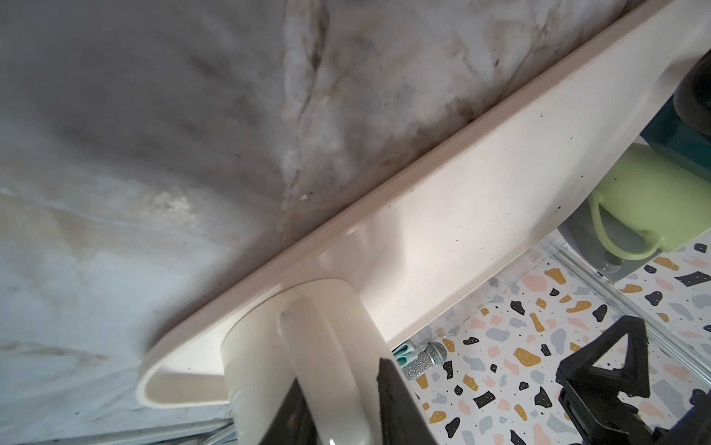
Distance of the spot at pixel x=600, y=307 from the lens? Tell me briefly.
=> About 70.0 centimeters.
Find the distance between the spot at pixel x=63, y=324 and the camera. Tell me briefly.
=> 7.9 centimeters from the camera.
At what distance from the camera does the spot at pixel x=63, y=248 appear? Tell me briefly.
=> Maybe 6.4 centimeters.
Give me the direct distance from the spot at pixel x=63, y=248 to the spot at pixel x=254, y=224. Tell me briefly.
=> Close to 4.8 centimeters.
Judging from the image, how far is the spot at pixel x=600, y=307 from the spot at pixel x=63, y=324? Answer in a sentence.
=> That's roughly 102.0 centimeters.
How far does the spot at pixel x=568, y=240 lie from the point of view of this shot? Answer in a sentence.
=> It's about 37.1 centimeters away.
